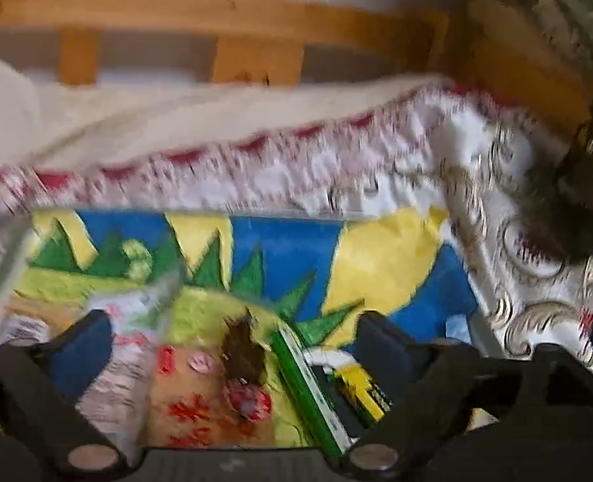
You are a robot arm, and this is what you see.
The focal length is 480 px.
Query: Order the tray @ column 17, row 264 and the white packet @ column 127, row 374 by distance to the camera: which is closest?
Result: white packet
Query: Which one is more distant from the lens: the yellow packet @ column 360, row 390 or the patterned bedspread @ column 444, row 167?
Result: patterned bedspread
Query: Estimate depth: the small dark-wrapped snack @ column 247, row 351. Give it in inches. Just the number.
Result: 11.5
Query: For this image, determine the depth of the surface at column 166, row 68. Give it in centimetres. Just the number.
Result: 54.6
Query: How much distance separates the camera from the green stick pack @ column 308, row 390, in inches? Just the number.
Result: 11.3
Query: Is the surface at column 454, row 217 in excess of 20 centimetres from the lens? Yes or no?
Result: yes
